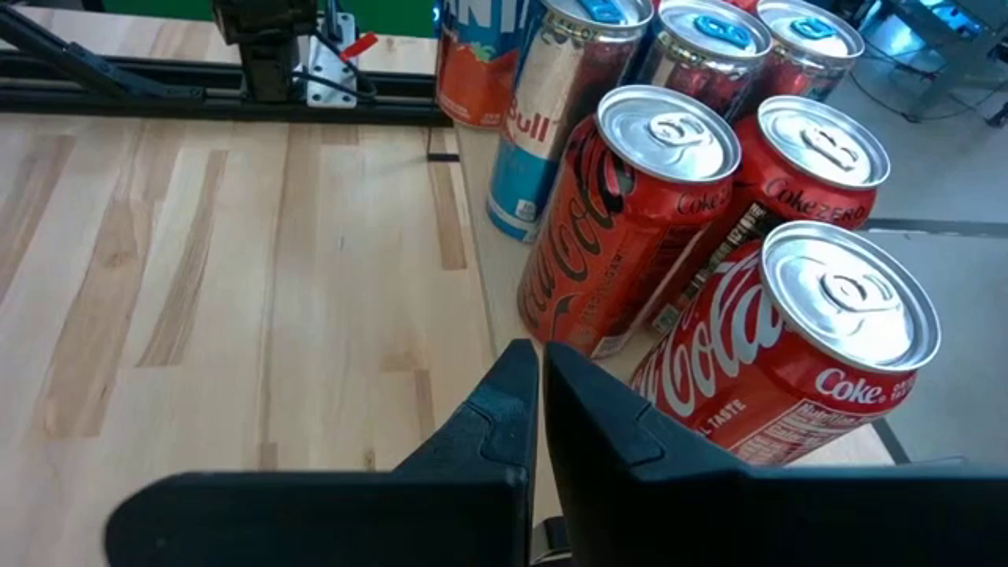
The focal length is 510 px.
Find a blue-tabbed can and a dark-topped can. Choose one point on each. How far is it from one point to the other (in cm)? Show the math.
Blue-tabbed can: at (583, 32), depth ≈ 20.3 cm
Dark-topped can: at (709, 49), depth ≈ 20.6 cm
Difference across the image ≈ 5.2 cm
Depth difference = 20.6 − 20.3 = 0.3 cm
Distance = √(difference across the image² + depth difference²) = √(5.2² + 0.3²) = 5.2 cm
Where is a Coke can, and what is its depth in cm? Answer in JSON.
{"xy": [793, 353], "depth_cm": 14.2}
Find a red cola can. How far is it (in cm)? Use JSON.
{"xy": [813, 172], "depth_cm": 18.5}
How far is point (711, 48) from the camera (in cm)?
20.7
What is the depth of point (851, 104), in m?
2.60
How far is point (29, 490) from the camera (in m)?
0.31
